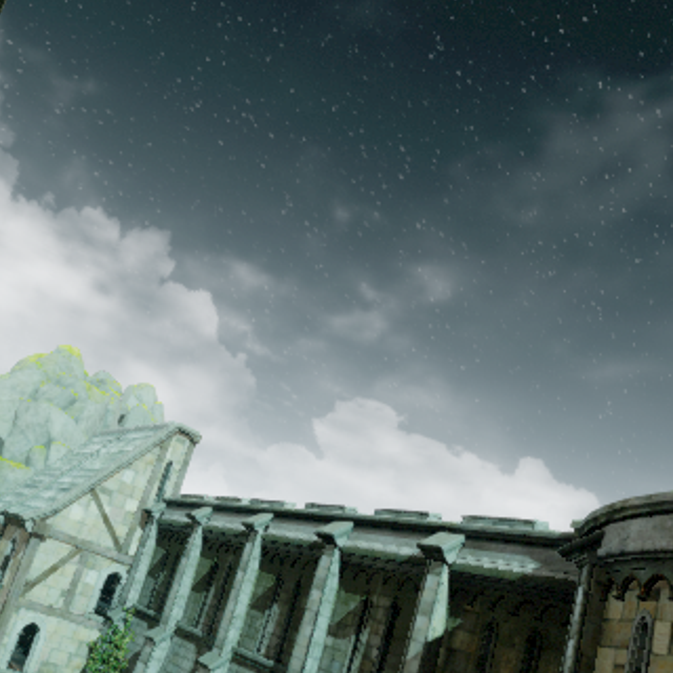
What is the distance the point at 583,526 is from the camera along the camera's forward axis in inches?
497

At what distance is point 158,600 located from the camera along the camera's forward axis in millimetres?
23704

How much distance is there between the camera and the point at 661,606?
10002mm

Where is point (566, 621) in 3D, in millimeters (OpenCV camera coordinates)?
(4261, 5505, 13245)

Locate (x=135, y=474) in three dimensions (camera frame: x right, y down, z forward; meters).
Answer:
(-8.41, 5.78, 26.55)

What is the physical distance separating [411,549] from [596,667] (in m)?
6.04

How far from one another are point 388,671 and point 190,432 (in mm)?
15599

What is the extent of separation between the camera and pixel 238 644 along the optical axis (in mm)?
19312

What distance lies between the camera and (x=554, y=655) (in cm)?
1311

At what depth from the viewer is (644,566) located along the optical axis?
1051 cm

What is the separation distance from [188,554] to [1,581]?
8.10 metres

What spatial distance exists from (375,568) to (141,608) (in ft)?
38.4

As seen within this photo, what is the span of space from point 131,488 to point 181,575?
528cm

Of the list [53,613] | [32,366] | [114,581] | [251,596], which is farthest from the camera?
[32,366]

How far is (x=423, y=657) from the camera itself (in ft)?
47.2

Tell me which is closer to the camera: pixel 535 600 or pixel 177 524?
pixel 535 600

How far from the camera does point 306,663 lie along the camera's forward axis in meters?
16.6

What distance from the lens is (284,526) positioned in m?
20.4

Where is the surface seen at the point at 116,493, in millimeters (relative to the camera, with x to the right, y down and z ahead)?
(-9027, 6445, 25843)

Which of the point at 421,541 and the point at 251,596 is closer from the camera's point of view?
the point at 421,541

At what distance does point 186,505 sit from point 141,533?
2911 mm

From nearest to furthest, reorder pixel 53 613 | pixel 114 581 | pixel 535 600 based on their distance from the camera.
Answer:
pixel 535 600
pixel 53 613
pixel 114 581

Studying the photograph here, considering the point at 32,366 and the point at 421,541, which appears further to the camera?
the point at 32,366
